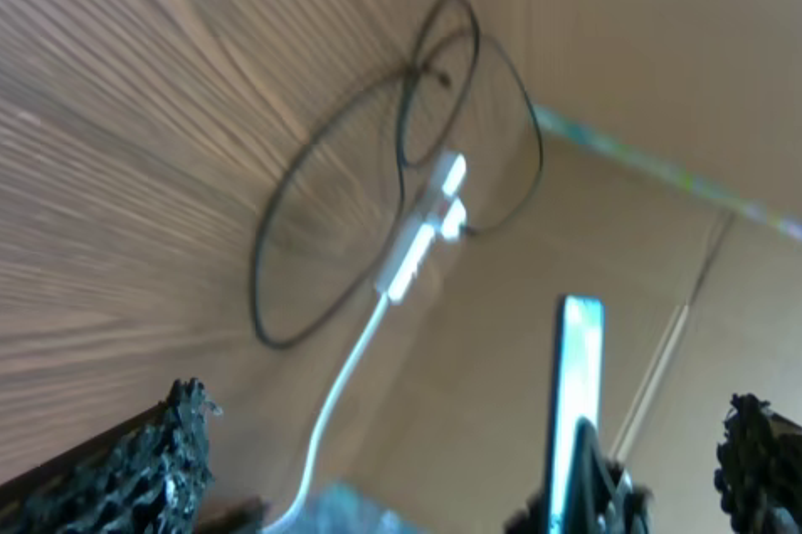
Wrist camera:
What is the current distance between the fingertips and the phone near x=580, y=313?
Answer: 29.6 cm
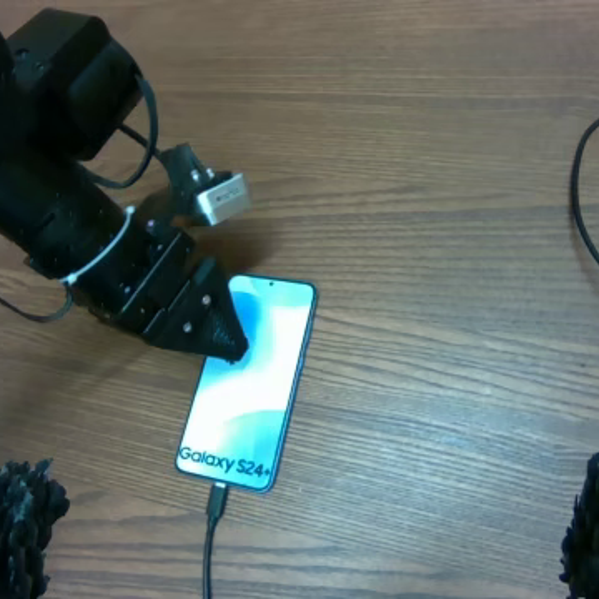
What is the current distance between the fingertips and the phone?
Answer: 31.2 cm
